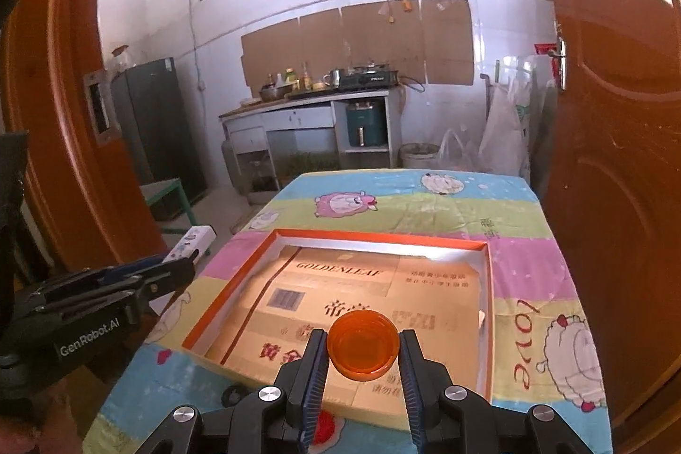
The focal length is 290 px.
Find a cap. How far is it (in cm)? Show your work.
Location: (361, 340)
Opposite edges: (333, 323), (391, 365)
Size in pixels = sqrt((391 - 333)**2 + (365 - 323)**2) = 72 px
Physical size ~ 3.0 cm
Distance from the camera = focal length * physical size / size in pixels = 290 * 3.0 / 72 = 12.1 cm
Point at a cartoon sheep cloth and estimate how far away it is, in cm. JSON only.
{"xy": [571, 362], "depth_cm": 22.5}
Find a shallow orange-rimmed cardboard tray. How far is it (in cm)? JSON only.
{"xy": [432, 285], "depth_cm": 33.0}
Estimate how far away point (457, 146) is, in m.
1.216
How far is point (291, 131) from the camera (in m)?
1.940
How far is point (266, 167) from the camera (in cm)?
197.1
